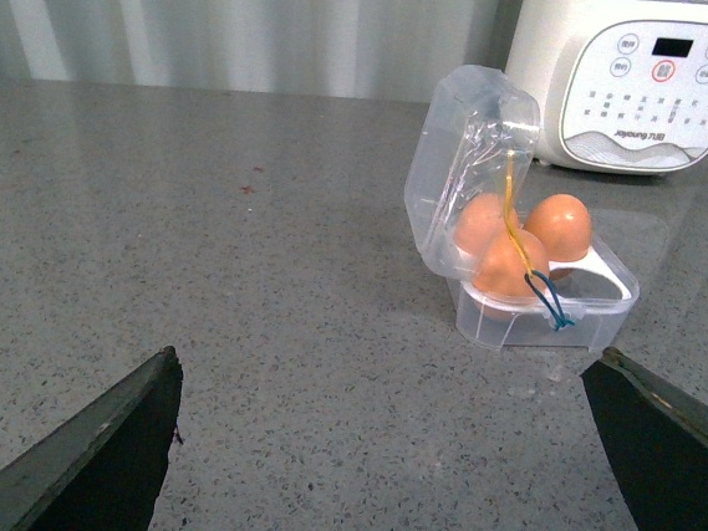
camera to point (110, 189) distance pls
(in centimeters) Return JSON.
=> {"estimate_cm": 42}
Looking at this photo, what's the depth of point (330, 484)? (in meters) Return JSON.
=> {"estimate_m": 0.21}
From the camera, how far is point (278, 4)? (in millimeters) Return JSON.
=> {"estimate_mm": 662}
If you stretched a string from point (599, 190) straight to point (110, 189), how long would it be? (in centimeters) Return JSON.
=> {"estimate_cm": 46}
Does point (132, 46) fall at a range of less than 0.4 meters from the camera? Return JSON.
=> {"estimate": false}
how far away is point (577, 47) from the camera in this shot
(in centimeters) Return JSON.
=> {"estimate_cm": 44}
